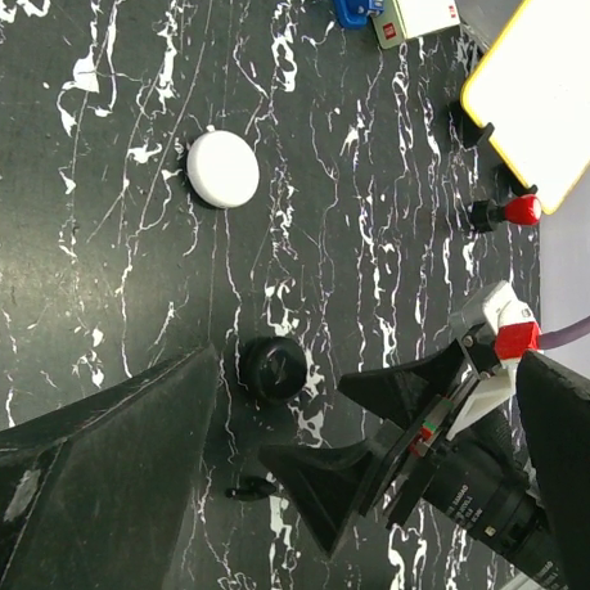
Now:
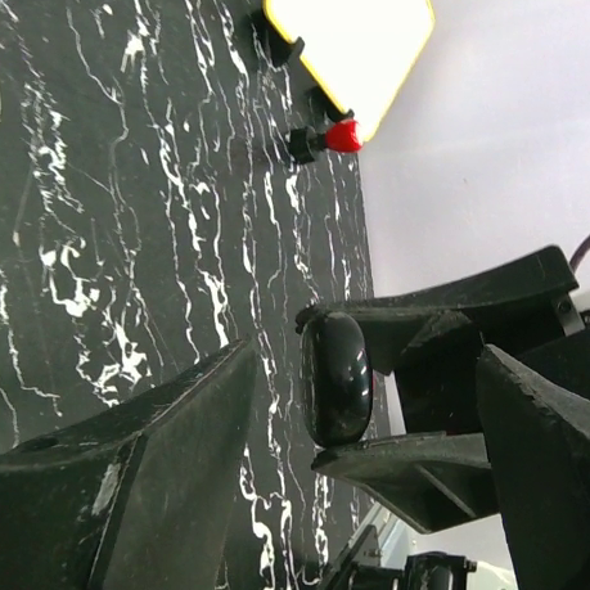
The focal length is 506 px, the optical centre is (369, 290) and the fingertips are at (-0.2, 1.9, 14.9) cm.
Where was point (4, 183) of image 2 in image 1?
[251, 235]
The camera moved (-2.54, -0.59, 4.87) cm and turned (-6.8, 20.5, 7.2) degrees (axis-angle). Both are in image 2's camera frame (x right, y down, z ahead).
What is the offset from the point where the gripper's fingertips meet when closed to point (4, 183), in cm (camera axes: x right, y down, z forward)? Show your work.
In image 1: (251, 235)
Lens distortion: too large to triangulate
Depth by eye: about 25.1 cm
Right of the camera: about -18.4 cm
Down from the camera: about -5.4 cm
Offset = (right, down, depth) - fingertips = (-18.4, -5.4, 25.1) - (-0.2, 1.9, 14.9) = (-18.2, -7.3, 10.2) cm
Between the fingers? no
